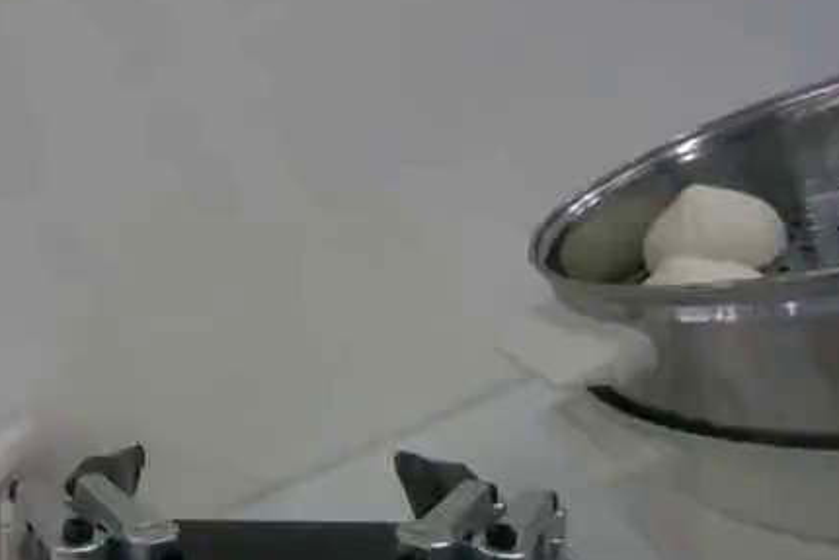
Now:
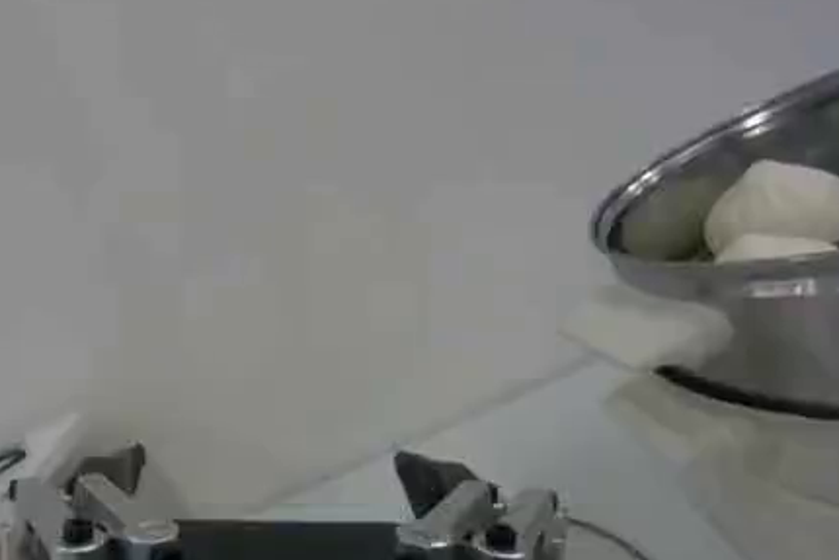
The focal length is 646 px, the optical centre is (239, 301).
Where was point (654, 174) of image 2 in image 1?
[594, 196]
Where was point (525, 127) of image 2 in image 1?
[480, 144]
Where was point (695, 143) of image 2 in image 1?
[632, 167]
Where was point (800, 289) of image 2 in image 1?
[721, 315]
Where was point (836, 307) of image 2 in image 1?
[755, 333]
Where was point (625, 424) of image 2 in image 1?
[561, 442]
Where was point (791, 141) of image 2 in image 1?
[721, 167]
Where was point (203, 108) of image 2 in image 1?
[162, 116]
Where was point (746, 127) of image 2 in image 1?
[679, 153]
